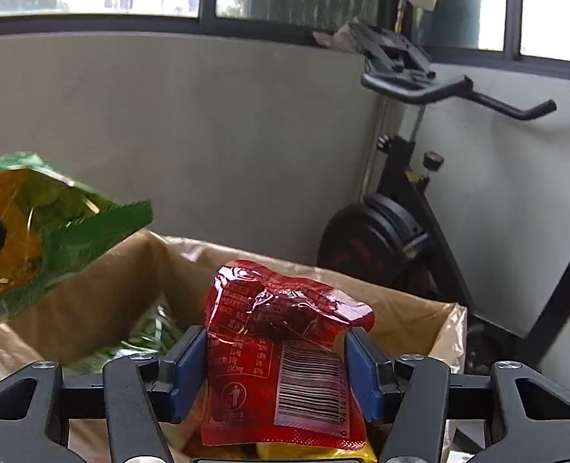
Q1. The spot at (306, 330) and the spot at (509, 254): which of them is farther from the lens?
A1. The spot at (509, 254)

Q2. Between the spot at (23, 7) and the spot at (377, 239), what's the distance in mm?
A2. Roughly 1215 millimeters

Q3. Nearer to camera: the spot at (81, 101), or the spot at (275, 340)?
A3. The spot at (275, 340)

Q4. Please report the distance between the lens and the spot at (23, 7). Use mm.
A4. Roughly 1033 millimeters

